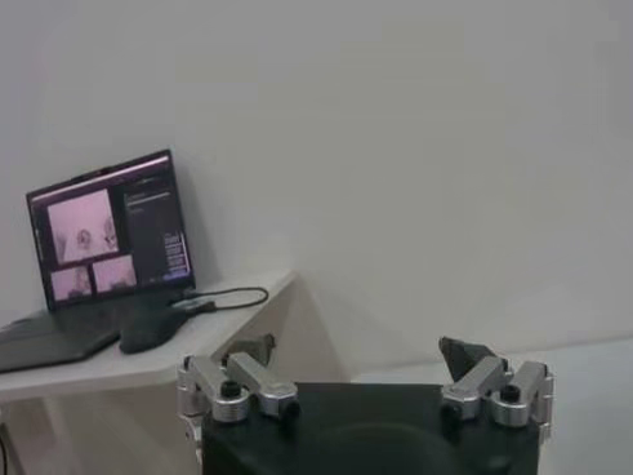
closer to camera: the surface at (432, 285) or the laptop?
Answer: I'd say the surface at (432, 285).
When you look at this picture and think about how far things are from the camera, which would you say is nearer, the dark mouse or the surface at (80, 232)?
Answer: I'd say the dark mouse.
